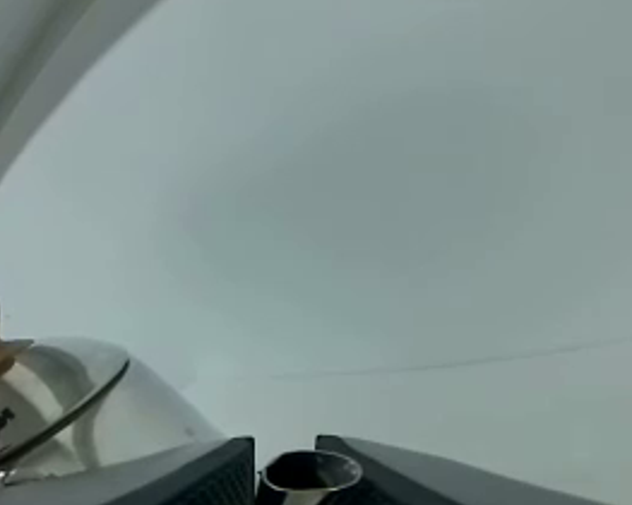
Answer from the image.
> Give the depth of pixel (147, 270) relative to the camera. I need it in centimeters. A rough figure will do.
54
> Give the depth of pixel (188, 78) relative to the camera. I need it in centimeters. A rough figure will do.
42
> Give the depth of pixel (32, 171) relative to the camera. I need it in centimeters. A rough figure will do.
64
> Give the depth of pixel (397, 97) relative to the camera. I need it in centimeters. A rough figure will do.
33
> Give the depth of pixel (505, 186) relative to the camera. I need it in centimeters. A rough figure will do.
31
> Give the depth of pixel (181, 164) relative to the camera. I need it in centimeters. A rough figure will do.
46
